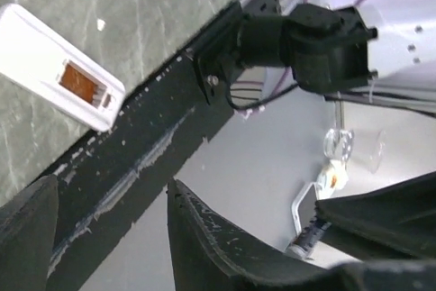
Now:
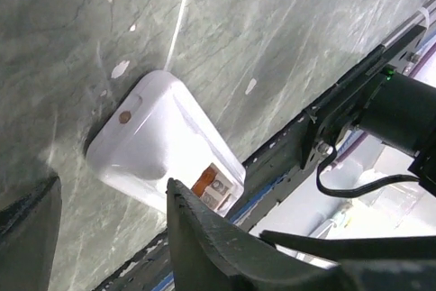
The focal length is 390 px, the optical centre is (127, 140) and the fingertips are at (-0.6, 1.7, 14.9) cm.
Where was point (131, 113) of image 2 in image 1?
out of view
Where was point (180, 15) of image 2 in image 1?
out of view
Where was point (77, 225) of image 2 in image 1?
out of view
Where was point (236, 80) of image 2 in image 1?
[83, 19]
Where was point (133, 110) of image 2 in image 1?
out of view
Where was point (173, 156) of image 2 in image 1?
[34, 52]
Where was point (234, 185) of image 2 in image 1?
[108, 86]
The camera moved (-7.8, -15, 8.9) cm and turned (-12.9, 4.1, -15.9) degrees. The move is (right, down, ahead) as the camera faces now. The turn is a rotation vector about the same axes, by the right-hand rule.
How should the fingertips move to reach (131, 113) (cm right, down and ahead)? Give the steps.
Same point in image 1: out of view, so can't triangulate
Estimated depth ≈ 14.9 cm
Right of the camera = (x − centre x) × depth ÷ focal length = (131 − 127) × 14.9 ÷ 390 = 0.2 cm
Down from the camera = (y − centre y) × depth ÷ focal length = (113 − 140) × 14.9 ÷ 390 = -1.0 cm
Offset = (right, down, depth) − fingertips = (0.2, -1.0, 14.9) − (-0.6, 1.7, 14.9) = (0.8, -2.7, 0.0) cm
Between the fingers? no
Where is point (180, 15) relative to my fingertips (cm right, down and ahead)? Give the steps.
Same point in image 1: out of view, so can't triangulate
Estimated depth ≈ 14.8 cm
Right of the camera = (x − centre x) × depth ÷ focal length = (180 − 127) × 14.8 ÷ 390 = 2.0 cm
Down from the camera = (y − centre y) × depth ÷ focal length = (15 − 140) × 14.8 ÷ 390 = -4.7 cm
Offset = (right, down, depth) − fingertips = (2.0, -4.7, 14.8) − (-0.6, 1.7, 14.9) = (2.6, -6.4, -0.1) cm
Between the fingers? no
